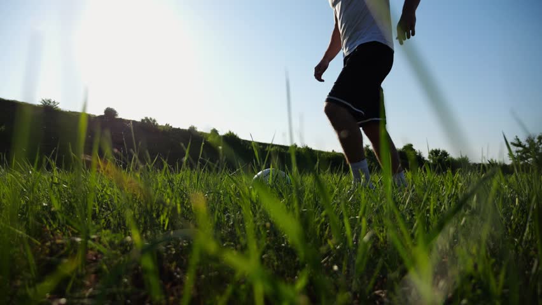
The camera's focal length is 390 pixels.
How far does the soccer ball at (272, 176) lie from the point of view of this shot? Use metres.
The soccer ball at (272, 176) sits about 2.168 m away.
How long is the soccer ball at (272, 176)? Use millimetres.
I'd put the soccer ball at (272, 176) at 194 mm.
